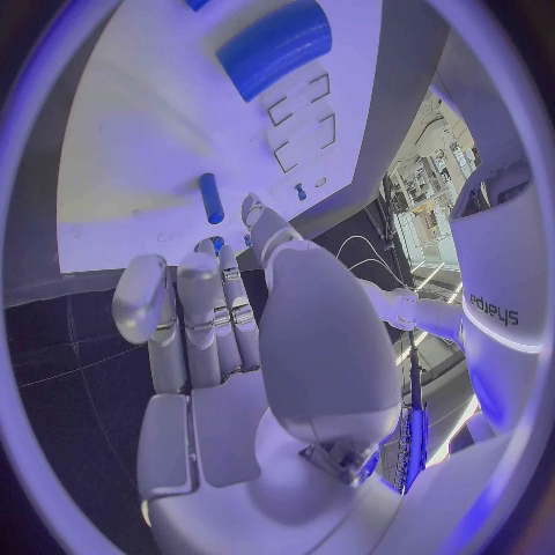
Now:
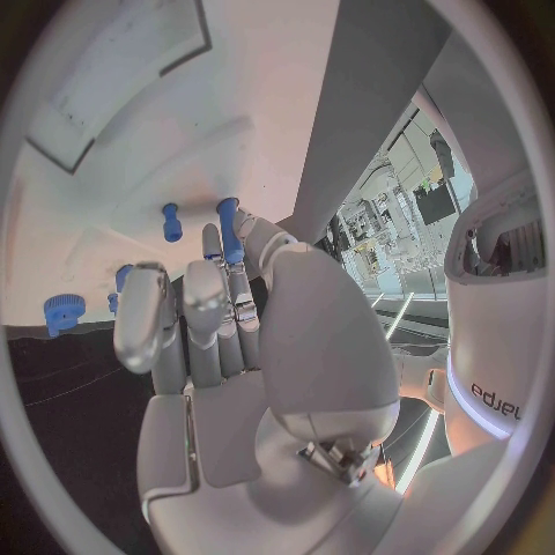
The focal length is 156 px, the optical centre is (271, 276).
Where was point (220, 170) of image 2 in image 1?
[319, 166]
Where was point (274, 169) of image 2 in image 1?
[342, 161]
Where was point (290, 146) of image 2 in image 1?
[350, 150]
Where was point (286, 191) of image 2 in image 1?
[347, 169]
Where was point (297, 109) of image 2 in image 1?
[353, 136]
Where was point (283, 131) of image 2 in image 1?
[347, 146]
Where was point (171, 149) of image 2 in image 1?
[305, 161]
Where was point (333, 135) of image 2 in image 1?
[372, 138]
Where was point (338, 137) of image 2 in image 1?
[375, 138]
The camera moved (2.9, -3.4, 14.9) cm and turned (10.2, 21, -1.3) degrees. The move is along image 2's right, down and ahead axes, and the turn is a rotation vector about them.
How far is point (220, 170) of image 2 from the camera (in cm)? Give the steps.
In image 1: (319, 166)
Lens distortion: too large to triangulate
Depth: about 9.8 cm
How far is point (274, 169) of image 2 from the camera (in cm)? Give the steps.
In image 1: (342, 161)
Lens distortion: too large to triangulate
Depth: about 12.8 cm
